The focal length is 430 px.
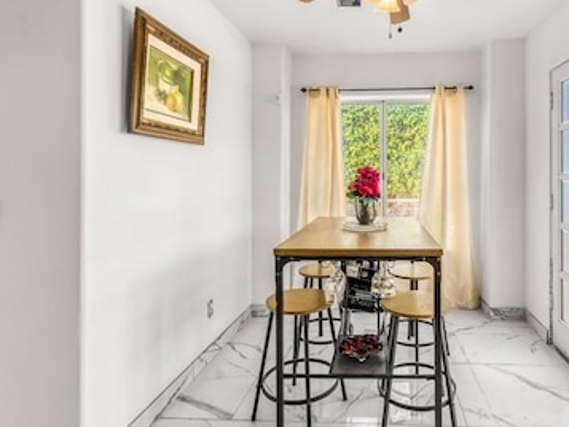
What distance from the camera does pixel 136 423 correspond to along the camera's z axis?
2307 mm

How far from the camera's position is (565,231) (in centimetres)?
266

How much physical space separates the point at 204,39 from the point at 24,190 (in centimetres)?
150

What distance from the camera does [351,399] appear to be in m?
2.50

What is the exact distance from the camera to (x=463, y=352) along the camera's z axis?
2.94 meters

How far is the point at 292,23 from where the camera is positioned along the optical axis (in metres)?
3.18

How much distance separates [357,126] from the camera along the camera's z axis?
13.5 ft

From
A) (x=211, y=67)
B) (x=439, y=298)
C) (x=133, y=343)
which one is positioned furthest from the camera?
(x=211, y=67)

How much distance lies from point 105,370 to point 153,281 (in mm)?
471

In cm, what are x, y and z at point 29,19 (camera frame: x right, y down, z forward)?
(-96, -76, 182)

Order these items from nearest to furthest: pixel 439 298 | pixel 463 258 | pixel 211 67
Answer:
pixel 439 298
pixel 211 67
pixel 463 258

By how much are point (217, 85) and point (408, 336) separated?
7.47 feet

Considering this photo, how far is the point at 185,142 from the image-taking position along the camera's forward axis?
2662 mm

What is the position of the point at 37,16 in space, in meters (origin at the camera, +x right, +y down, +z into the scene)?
(-0.93, -0.77, 1.81)

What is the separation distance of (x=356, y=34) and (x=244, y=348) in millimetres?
2550

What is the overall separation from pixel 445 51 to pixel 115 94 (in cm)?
295

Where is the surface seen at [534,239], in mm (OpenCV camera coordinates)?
(1993, 218, 3159)

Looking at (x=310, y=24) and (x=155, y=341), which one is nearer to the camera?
(x=155, y=341)

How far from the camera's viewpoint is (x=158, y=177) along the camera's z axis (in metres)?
2.42

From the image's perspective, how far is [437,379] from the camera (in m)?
1.94

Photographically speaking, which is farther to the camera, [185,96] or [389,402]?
[185,96]

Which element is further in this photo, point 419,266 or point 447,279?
point 447,279

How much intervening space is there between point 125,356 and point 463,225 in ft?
9.30
